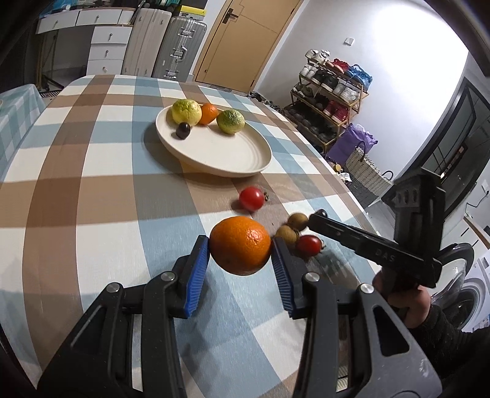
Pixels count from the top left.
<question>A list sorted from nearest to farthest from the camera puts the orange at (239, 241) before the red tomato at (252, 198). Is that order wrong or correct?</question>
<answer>correct</answer>
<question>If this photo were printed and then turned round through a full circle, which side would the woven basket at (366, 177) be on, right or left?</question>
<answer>right</answer>
